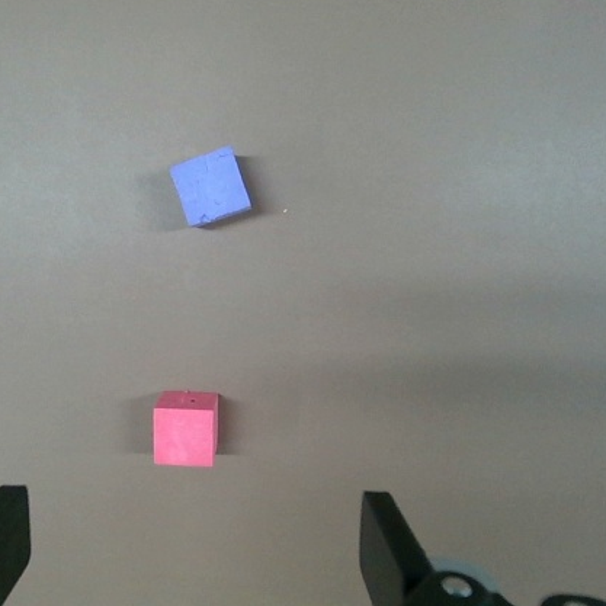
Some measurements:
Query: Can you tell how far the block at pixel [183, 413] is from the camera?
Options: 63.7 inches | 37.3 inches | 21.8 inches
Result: 21.8 inches
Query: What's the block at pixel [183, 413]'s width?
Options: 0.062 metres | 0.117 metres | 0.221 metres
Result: 0.062 metres
